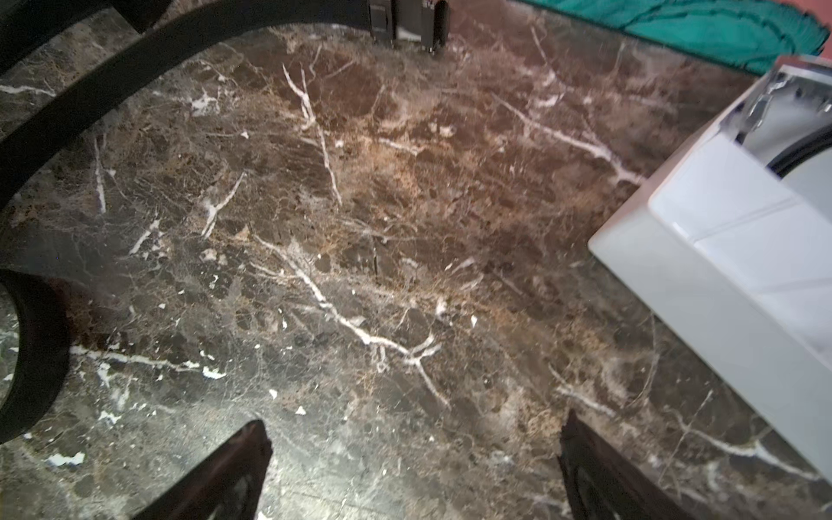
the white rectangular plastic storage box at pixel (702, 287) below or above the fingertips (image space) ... Above.
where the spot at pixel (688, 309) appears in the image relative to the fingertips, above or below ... Above.
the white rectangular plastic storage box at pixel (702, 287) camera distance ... 7.8in.
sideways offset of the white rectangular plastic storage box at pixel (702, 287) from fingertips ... Right: 7.7in.
